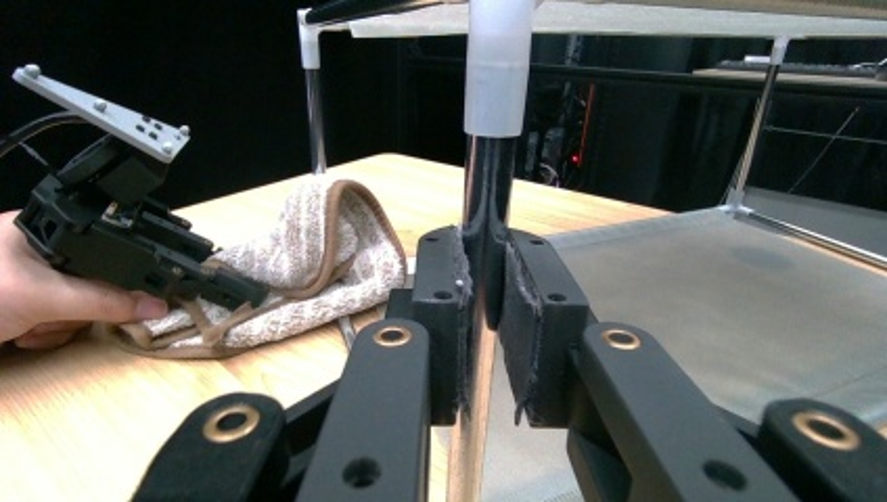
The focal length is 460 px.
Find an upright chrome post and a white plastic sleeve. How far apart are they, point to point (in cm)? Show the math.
Upright chrome post: pixel (482, 224), depth ≈ 9.4 cm
White plastic sleeve: pixel (498, 67), depth ≈ 8.3 cm
Offset in the image plane ≈ 2.8 cm
Depth offset = 9.4 − 8.3 = 1.1 cm
Total distance = √(offset in the image plane² + depth offset²) = √(2.8² + 1.1²) = 3.0 cm
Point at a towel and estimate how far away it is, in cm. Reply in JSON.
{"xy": [304, 268], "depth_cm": 32.5}
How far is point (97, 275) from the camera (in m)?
0.257
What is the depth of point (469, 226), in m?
0.096
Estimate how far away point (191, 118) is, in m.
1.137
